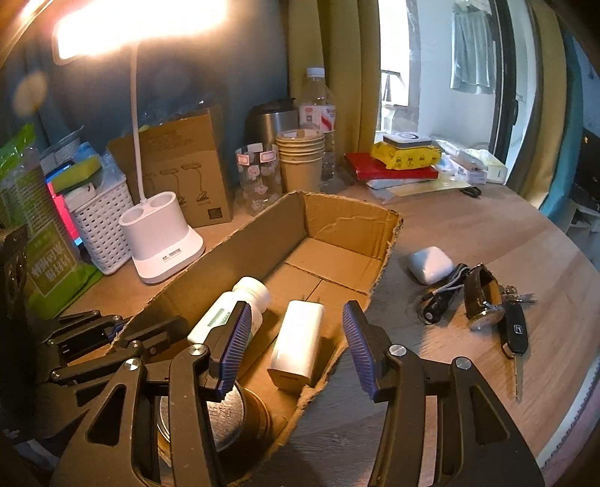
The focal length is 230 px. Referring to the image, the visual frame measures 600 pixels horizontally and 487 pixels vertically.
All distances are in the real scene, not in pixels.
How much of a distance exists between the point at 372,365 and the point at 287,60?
447 mm

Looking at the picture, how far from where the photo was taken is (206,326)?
0.161m

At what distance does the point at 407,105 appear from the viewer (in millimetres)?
1732

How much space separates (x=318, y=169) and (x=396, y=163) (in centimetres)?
15.4

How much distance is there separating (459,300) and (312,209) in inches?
7.94

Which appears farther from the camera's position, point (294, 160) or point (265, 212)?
point (294, 160)

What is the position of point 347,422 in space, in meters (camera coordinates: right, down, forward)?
(0.038, 0.131, 0.131)

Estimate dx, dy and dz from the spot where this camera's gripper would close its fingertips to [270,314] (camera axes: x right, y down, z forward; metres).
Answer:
(-0.026, 0.030, 0.083)

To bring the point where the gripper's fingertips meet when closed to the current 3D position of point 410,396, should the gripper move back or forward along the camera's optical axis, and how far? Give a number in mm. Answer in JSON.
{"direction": "back", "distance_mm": 79}

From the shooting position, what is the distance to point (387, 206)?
1.177ft

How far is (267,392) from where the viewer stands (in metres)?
0.152

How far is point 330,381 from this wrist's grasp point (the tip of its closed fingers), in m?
0.082

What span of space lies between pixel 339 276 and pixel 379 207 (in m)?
0.084

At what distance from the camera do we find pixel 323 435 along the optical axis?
12.4 centimetres

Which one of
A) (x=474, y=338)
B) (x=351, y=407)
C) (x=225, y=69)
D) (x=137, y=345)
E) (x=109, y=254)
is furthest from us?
(x=225, y=69)

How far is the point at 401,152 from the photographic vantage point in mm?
366

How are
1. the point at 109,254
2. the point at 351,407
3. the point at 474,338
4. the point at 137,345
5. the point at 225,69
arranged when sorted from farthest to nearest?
the point at 225,69
the point at 109,254
the point at 474,338
the point at 351,407
the point at 137,345

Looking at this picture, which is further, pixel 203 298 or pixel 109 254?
pixel 109 254

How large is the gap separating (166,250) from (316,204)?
21.0cm

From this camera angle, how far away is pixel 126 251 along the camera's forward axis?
0.927 feet

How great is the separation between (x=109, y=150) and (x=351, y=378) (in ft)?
1.302

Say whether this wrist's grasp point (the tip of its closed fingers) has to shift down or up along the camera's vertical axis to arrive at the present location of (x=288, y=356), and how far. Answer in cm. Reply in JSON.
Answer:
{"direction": "down", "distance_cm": 3.3}

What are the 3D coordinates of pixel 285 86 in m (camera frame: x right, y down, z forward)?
(-0.019, -0.291, 0.354)

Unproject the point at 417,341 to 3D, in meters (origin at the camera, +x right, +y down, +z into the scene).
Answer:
(0.110, 0.088, 0.176)

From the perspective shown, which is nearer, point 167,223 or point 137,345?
point 137,345

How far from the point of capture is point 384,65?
1.604 meters

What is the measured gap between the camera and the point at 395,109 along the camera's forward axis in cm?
176.6
